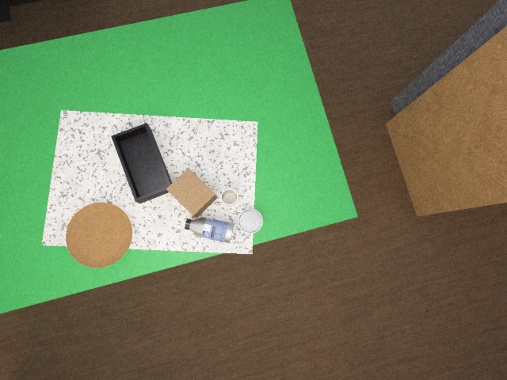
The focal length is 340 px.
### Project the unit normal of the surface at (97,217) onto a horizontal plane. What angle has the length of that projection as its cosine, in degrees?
90

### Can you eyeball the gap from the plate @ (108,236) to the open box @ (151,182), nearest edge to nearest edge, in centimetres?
4.6

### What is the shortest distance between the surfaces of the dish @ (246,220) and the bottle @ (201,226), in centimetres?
1.2

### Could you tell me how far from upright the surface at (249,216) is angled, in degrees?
90

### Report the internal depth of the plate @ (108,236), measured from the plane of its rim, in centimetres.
1.0

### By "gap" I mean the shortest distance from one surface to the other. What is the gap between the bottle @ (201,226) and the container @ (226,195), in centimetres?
4.6

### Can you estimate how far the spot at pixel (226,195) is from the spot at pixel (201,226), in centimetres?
12.6

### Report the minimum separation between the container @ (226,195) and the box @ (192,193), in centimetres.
1.4

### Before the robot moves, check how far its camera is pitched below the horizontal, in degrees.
80

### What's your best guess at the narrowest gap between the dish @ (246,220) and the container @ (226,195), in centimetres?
3.0

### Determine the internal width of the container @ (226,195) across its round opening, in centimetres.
4.3

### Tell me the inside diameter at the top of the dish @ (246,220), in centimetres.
6.7

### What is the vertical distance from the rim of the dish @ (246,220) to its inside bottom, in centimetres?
1.7

